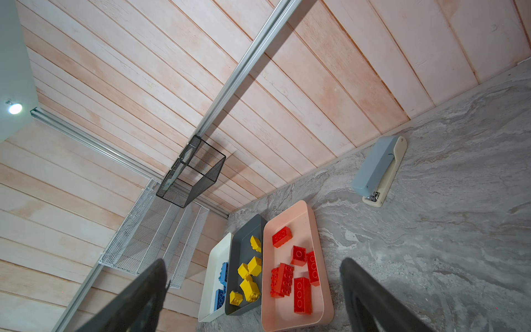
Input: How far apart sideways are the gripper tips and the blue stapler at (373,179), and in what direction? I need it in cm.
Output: Best guess: 25.2 cm right.
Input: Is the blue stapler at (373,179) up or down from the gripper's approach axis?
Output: Go down.
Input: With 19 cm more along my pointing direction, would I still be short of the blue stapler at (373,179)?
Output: Yes
